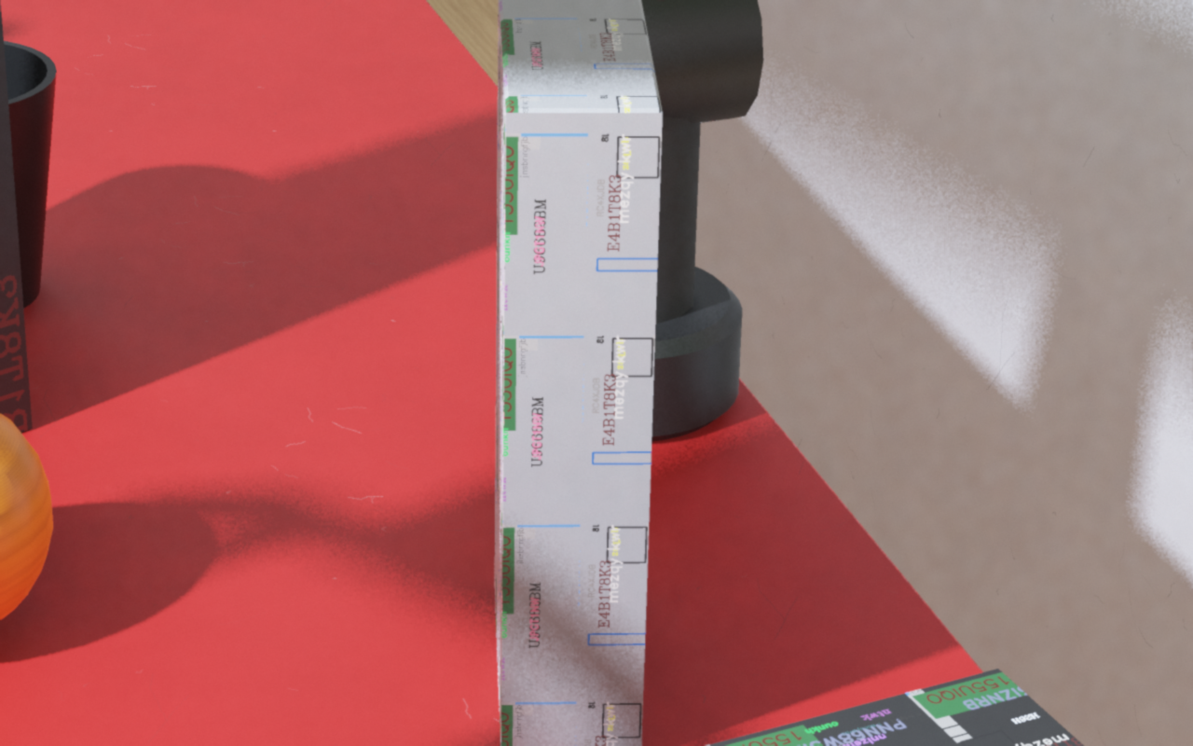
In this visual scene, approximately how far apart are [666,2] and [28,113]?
0.225 metres

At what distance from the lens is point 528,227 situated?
2.290 feet

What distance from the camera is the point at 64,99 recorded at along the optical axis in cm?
117.0

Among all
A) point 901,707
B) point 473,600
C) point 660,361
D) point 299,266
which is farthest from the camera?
point 299,266

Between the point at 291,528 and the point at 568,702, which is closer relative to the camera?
the point at 568,702

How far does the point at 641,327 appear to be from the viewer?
71.1 centimetres

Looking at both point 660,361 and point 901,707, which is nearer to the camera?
point 901,707

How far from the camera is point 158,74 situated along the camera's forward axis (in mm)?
1197

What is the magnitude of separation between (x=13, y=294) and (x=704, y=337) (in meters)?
0.212

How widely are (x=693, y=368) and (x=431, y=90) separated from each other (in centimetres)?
31.0

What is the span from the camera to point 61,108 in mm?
1161

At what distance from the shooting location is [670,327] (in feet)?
3.008

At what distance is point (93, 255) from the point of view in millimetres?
1039

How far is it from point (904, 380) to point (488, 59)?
1345 millimetres

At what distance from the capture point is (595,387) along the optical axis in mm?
718

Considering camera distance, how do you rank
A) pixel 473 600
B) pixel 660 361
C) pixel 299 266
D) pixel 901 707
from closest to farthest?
1. pixel 901 707
2. pixel 473 600
3. pixel 660 361
4. pixel 299 266

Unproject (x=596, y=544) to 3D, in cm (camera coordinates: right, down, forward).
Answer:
(0.0, 4.3, 73.8)

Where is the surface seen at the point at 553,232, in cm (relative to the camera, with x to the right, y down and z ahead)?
(-1.0, -3.3, 69.9)

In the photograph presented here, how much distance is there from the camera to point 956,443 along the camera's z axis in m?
1.678

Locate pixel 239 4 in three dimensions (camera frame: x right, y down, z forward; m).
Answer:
(-0.154, -0.159, 1.273)

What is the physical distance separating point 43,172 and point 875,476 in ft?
2.951

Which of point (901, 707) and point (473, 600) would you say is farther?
point (473, 600)

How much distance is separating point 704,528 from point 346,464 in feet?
0.375
